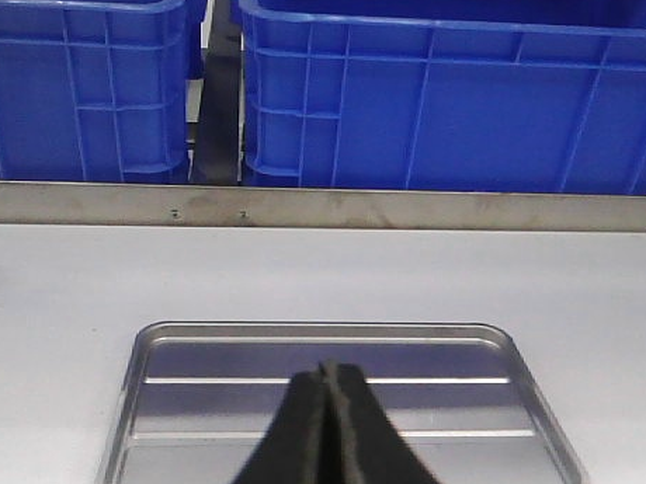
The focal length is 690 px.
Please identify which of the surface at (235, 155) and the grey metal tray @ (222, 435) is nearest the camera.
A) the surface at (235, 155) B) the grey metal tray @ (222, 435)
Answer: B) the grey metal tray @ (222, 435)
The surface at (13, 469) vs the surface at (457, 208): is the first one farther from the camera?
A) No B) Yes
Answer: A) No
Could you estimate how much farther the surface at (357, 378) is from the camera than the surface at (266, 474)?
A) 2.6 cm B) 4.5 cm
Answer: A) 2.6 cm
Estimate the camera's range to the surface at (538, 66).
A) 53.4 cm B) 26.6 cm
Answer: A) 53.4 cm
Kindly provide the distance between the surface at (538, 66) and the grey metal tray @ (222, 435).
A) 10.8 cm B) 66.8 cm C) 36.4 cm D) 19.8 cm
Answer: C) 36.4 cm
What's the camera's distance to the surface at (33, 32)?
A) 15.6 cm B) 49.1 cm C) 22.8 cm D) 33.5 cm
Answer: B) 49.1 cm
